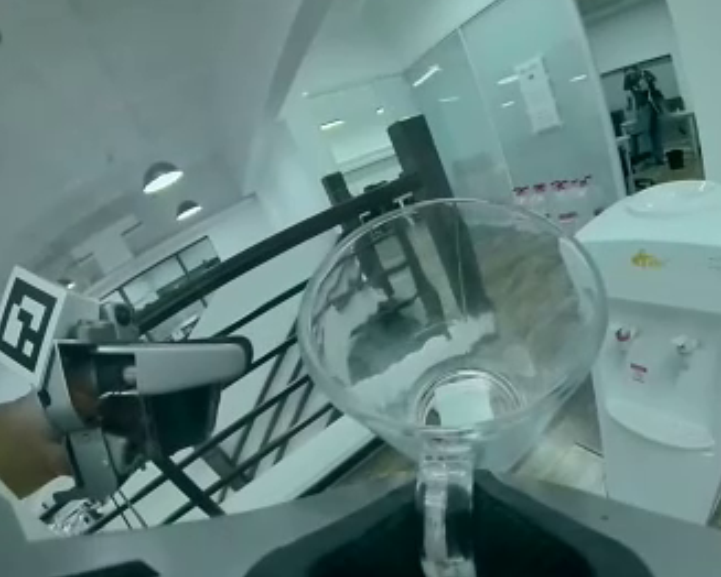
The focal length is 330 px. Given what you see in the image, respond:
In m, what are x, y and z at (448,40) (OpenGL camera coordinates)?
(0.791, 2.668, -3.032)

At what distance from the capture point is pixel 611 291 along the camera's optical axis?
43.1cm

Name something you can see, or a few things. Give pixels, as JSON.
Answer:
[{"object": "cup", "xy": [450, 324]}]

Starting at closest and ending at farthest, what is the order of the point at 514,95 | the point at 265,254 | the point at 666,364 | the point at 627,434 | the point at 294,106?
1. the point at 666,364
2. the point at 627,434
3. the point at 265,254
4. the point at 514,95
5. the point at 294,106

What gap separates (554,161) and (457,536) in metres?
3.432

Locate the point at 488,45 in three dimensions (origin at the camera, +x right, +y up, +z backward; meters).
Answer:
(1.110, 2.430, -2.707)

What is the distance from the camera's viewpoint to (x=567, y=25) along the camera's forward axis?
1994 mm

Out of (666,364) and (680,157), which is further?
(680,157)

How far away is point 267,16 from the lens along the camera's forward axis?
1925mm

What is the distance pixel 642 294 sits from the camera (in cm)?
37.7

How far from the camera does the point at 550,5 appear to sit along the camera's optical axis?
2.017 m

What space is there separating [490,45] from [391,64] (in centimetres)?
141.5

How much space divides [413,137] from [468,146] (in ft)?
8.002

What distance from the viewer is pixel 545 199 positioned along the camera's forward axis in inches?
111.55

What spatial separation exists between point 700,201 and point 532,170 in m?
3.098

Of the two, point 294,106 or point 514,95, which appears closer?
point 514,95

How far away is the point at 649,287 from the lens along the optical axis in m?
0.363

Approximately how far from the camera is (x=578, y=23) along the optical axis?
1.906 meters
